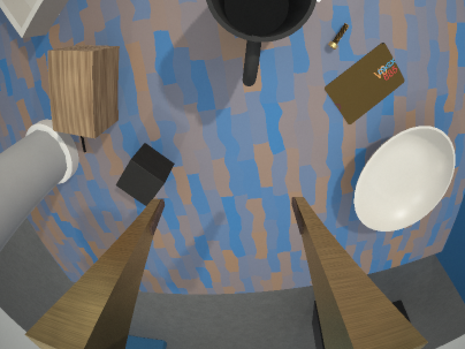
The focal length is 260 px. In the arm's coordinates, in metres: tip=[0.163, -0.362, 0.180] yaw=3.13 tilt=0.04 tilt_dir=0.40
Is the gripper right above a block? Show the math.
Block: pixel (83, 89)
Where the gripper would land: (235, 137)
Offset right in the picture ≈ -0.138 m
Offset up in the picture ≈ 0.072 m
Picture right, in the arm's axes = (cos(yaw), sin(yaw)) = (cos(3.13), sin(3.13)) = (-1.000, 0.012)
Picture up, in the arm's axes = (-sin(yaw), cos(yaw)) = (-0.012, -1.000)
Move = offset right × picture right + offset up × picture up = -0.138 × (-1.000, 0.012) + 0.072 × (-0.012, -1.000) = (0.137, -0.074) m
Goal = tip + move = (0.163, -0.362) + (0.137, -0.074) = (0.300, -0.436) m
Distance to move = √(0.137² + (-0.074)²) = 0.156 m
Lined up (within 0.02 m)? 0.156 ≥ 0.02, so no
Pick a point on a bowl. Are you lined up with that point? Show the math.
Bowl: pixel (404, 179)
Where the gripper would land: (235, 137)
Offset right in the picture ≈ 0.223 m
Offset up in the picture ≈ -0.060 m
Picture right, in the arm's axes = (cos(yaw), sin(yaw)) = (cos(3.13), sin(3.13)) = (-1.000, 0.012)
Picture up, in the arm's axes = (-sin(yaw), cos(yaw)) = (-0.012, -1.000)
Move = offset right × picture right + offset up × picture up = 0.223 × (-1.000, 0.012) + (-0.060) × (-0.012, -1.000) = (-0.222, 0.063) m
Goal = tip + move = (0.163, -0.362) + (-0.222, 0.063) = (-0.059, -0.299) m
Distance to move = √((-0.222)² + 0.063²) = 0.231 m
Lined up (within 0.02 m)? 0.231 ≥ 0.02, so no
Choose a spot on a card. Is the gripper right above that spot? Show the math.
Card: pixel (365, 83)
Where the gripper would land: (235, 137)
Offset right in the picture ≈ 0.140 m
Offset up in the picture ≈ 0.062 m
Picture right, in the arm's axes = (cos(yaw), sin(yaw)) = (cos(3.13), sin(3.13)) = (-1.000, 0.012)
Picture up, in the arm's axes = (-sin(yaw), cos(yaw)) = (-0.012, -1.000)
Move = offset right × picture right + offset up × picture up = 0.140 × (-1.000, 0.012) + 0.062 × (-0.012, -1.000) = (-0.141, -0.060) m
Goal = tip + move = (0.163, -0.362) + (-0.141, -0.060) = (0.022, -0.422) m
Distance to move = √((-0.141)² + (-0.060)²) = 0.153 m
Lined up (within 0.02 m)? 0.153 ≥ 0.02, so no
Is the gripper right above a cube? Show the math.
Cube: pixel (145, 174)
Where the gripper would land: (235, 137)
Offset right in the picture ≈ -0.092 m
Offset up in the picture ≈ -0.023 m
Picture right, in the arm's axes = (cos(yaw), sin(yaw)) = (cos(3.13), sin(3.13)) = (-1.000, 0.012)
Picture up, in the arm's axes = (-sin(yaw), cos(yaw)) = (-0.012, -1.000)
Move = offset right × picture right + offset up × picture up = -0.092 × (-1.000, 0.012) + (-0.023) × (-0.012, -1.000) = (0.092, 0.022) m
Goal = tip + move = (0.163, -0.362) + (0.092, 0.022) = (0.255, -0.340) m
Distance to move = √(0.092² + 0.022²) = 0.095 m
Lined up (within 0.02 m)? 0.095 ≥ 0.02, so no
